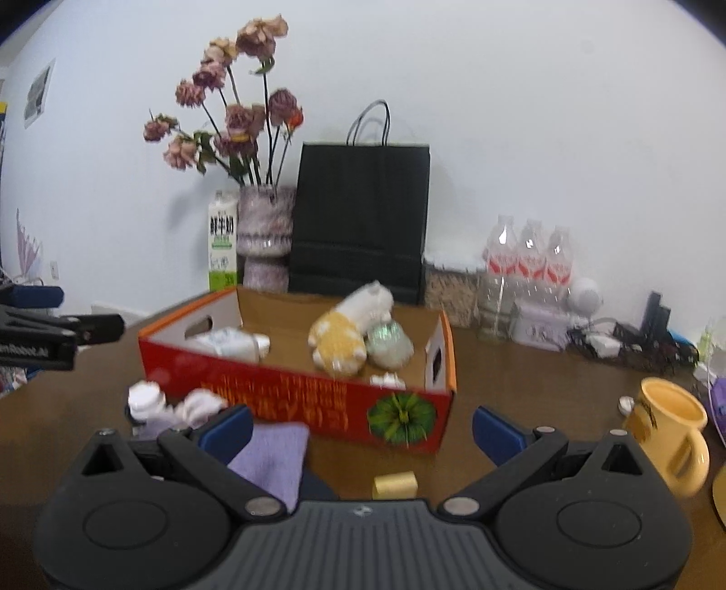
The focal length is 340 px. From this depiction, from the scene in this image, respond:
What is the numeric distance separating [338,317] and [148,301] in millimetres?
855

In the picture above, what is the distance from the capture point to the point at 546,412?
1.181ft

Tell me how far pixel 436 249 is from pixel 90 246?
1.237 metres

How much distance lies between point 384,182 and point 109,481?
0.595 metres

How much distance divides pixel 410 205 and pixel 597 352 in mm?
444

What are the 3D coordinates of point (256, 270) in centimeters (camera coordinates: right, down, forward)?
(-22.7, -12.0, 68.0)

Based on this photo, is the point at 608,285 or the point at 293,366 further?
the point at 608,285

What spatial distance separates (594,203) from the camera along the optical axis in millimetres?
560

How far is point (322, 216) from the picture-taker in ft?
2.002

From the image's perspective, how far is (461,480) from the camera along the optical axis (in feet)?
0.856

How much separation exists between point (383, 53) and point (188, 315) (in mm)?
665

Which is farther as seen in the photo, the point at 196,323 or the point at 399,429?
the point at 196,323

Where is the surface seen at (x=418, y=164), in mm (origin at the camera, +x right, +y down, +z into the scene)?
(93, -281, 530)

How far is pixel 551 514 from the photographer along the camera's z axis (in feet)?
0.160

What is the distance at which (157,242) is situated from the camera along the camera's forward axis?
86.1 centimetres

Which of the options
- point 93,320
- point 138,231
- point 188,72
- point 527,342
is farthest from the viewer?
point 138,231

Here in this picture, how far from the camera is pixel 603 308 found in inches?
24.55

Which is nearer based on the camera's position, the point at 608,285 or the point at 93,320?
the point at 93,320

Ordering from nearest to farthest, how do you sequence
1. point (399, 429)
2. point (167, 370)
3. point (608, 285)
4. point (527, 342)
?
point (399, 429) → point (167, 370) → point (527, 342) → point (608, 285)

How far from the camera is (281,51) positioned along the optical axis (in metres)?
0.601

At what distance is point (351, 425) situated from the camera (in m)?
0.290

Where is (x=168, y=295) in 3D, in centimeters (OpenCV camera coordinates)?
(-60.1, -10.0, 91.0)

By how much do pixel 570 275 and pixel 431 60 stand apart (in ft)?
1.780
